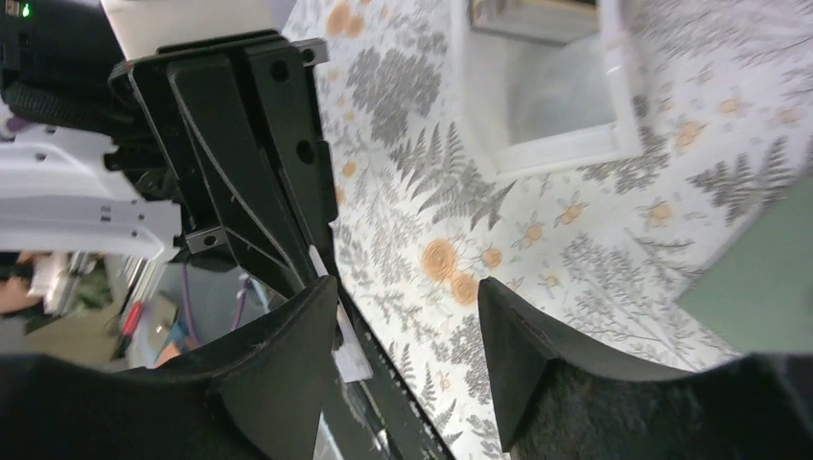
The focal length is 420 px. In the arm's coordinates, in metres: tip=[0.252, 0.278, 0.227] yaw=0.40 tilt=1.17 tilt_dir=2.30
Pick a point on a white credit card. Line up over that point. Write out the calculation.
White credit card: pixel (348, 356)
Where the gripper would land: (585, 297)
Gap right in the image ~ -0.044 m
Gap up in the image ~ -0.029 m
Image right, in the arm's axes = (cos(yaw), sin(yaw)) = (cos(0.40), sin(0.40)) = (0.921, 0.389)
Image up, in the arm's axes = (-sin(yaw), cos(yaw)) = (-0.389, 0.921)
Move = gap right * image right + gap up * image up = -0.044 * (0.921, 0.389) + (-0.029) * (-0.389, 0.921) = (-0.029, -0.044) m
Goal = tip + move = (0.252, 0.278) + (-0.029, -0.044) = (0.223, 0.234) m
Distance to move = sqrt((-0.029)**2 + (-0.044)**2) = 0.053 m
Lined up before moving (within 0.02 m)? 0.053 >= 0.02, so no
